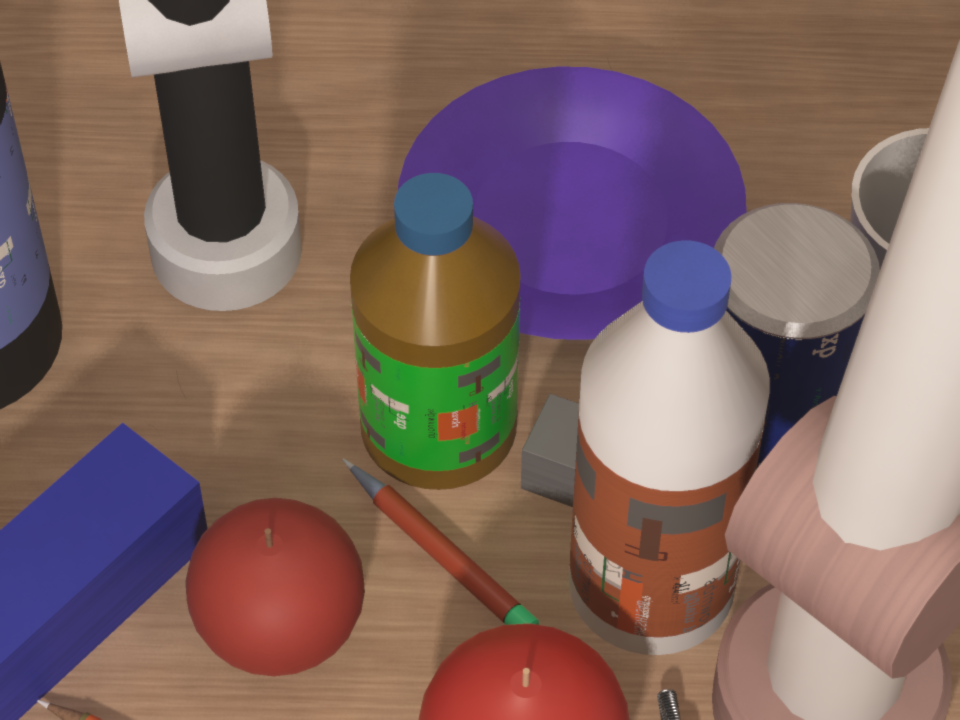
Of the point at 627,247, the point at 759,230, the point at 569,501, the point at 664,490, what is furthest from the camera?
the point at 627,247

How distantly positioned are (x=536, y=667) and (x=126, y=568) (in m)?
0.18

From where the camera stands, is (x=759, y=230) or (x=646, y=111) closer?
(x=759, y=230)

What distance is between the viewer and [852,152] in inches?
44.84

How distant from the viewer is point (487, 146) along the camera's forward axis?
113.0 centimetres

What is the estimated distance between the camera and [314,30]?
1183mm

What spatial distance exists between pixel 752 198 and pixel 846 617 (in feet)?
1.07

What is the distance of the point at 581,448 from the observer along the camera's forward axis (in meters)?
0.91

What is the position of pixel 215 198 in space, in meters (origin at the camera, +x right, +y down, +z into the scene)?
(-0.113, -0.069, 1.039)

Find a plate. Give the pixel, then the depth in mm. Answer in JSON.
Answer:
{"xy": [583, 184], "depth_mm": 1123}

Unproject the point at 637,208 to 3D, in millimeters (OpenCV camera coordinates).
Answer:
(72, -69, 1115)

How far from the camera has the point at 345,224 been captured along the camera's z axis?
1114mm

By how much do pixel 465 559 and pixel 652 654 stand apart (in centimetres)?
8.6

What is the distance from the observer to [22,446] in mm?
1045

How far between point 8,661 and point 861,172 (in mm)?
390

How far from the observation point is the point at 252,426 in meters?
1.05

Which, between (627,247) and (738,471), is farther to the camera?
(627,247)

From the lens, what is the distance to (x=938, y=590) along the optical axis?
0.82 meters
